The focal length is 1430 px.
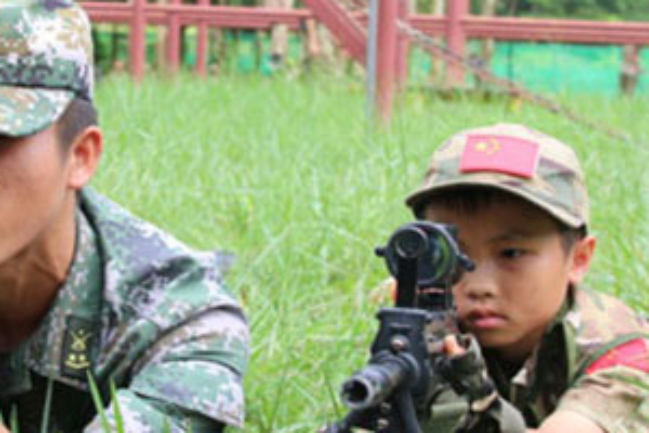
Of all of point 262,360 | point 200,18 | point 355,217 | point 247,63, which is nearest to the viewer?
point 262,360

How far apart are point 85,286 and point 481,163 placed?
22.9 inches

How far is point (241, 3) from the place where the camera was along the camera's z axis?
26.8 metres

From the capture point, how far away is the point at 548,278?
2.06 metres

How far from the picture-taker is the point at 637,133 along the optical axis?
598cm

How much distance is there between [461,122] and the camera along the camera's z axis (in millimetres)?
5433

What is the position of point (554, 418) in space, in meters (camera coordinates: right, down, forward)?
(0.31, 0.28, 1.98)

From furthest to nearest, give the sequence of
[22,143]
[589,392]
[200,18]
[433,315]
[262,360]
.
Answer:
[200,18], [262,360], [589,392], [22,143], [433,315]

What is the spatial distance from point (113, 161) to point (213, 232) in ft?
2.21

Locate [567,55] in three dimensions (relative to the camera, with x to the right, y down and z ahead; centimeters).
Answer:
(426, -283, 2559)

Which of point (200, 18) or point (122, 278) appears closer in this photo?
point (122, 278)

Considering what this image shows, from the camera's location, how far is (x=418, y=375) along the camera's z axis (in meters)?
1.34

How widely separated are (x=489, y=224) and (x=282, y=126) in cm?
325

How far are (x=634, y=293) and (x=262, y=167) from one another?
1.58 metres

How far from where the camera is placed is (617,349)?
211cm

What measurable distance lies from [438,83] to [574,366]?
5.05 meters

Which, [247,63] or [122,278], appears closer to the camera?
[122,278]

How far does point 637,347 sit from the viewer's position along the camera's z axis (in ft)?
6.96

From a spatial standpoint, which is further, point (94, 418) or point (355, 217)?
point (355, 217)

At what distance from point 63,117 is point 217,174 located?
2355 mm

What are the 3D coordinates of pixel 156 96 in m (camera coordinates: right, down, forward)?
(-0.72, -0.52, 6.11)

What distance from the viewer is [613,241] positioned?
3428 millimetres

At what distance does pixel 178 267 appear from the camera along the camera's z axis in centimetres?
192
